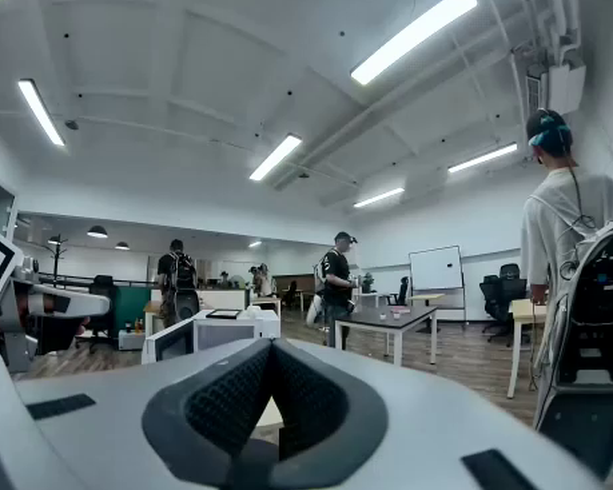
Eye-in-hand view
**Question:** how much farther is the point at (x=152, y=148) compared to the point at (x=217, y=87)
**Answer:** roughly 2.8 ft

**Question:** I'd like to know which is nearer the camera: the point at (x=178, y=270) or the point at (x=239, y=231).
**Answer:** the point at (x=178, y=270)

**Question:** What's the depth of the point at (x=416, y=294) in this frame?
**Answer:** roughly 16.4 ft

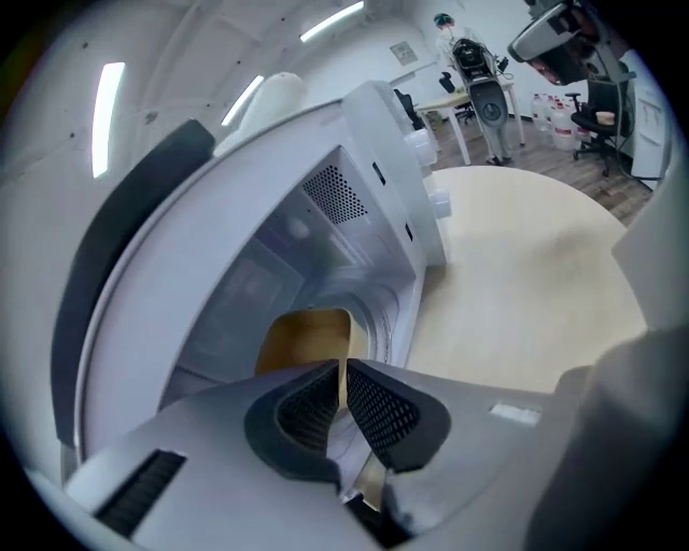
**Question:** I'd like to know which is nearer the camera: the point at (x=324, y=189) or the point at (x=339, y=149).
**Answer:** the point at (x=339, y=149)

**Question:** What's the depth of the point at (x=429, y=151) in this frame?
**Answer:** roughly 0.4 ft

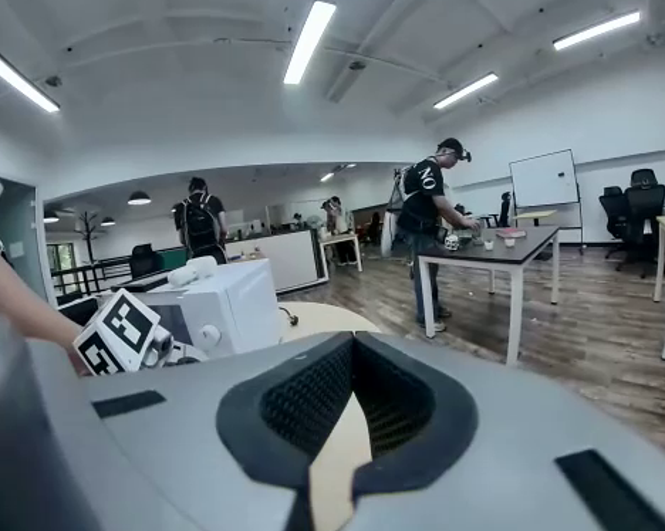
**Question:** I'd like to know which is nearer the camera: the point at (x=300, y=293) or the point at (x=331, y=215).
**Answer:** the point at (x=300, y=293)

**Question:** What's the depth of the point at (x=380, y=161) in this frame?
**Answer:** roughly 13.4 ft

